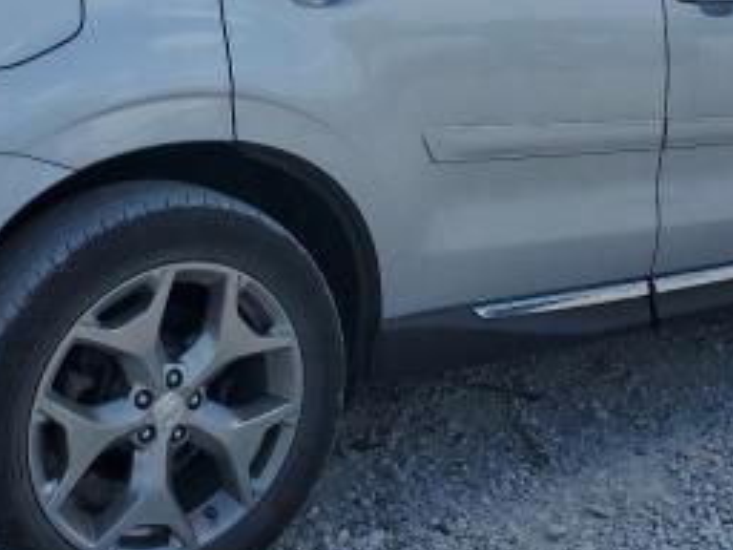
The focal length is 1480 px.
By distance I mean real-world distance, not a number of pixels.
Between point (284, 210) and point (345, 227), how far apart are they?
0.13m

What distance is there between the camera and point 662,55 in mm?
3234

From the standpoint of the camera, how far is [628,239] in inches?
132

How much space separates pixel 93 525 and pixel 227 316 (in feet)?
1.48

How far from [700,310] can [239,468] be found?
1.29 m

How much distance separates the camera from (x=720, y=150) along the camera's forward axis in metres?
3.43

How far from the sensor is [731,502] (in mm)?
3372

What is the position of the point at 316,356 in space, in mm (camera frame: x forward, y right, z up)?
(2902, -98, -155)

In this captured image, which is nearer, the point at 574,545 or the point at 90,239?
the point at 90,239

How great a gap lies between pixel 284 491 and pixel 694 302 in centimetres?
115

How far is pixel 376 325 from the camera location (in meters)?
3.04

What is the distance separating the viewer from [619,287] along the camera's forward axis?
339 cm

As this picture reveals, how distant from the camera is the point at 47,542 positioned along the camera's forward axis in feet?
8.71

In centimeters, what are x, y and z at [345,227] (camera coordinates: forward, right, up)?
(293, -4, 9)

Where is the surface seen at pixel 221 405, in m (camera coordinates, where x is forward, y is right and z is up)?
(2.88, -0.28, -0.25)

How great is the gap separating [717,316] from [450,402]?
108 centimetres

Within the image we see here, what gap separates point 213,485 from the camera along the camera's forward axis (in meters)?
2.92

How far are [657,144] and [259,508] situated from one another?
119cm

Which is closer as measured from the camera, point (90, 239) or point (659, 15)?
point (90, 239)

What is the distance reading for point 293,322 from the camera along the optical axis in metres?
2.85
